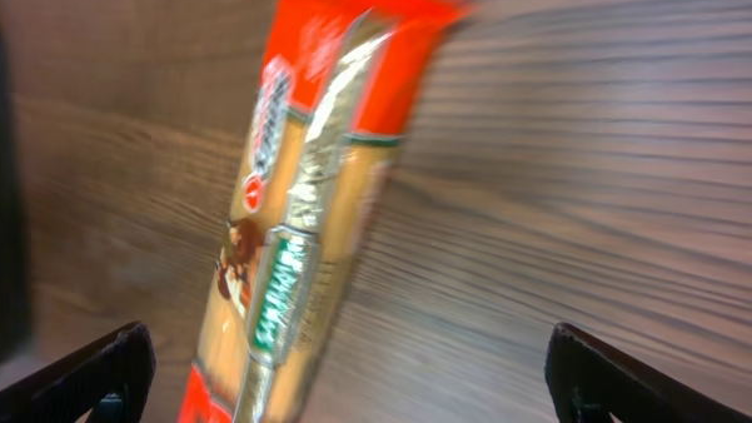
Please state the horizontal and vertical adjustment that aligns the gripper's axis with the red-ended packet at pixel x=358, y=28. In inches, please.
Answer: 0.1 to the right, then 2.5 up
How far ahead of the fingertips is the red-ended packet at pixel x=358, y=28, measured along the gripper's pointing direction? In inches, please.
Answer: 4.3
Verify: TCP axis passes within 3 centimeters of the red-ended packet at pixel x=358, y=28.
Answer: nope
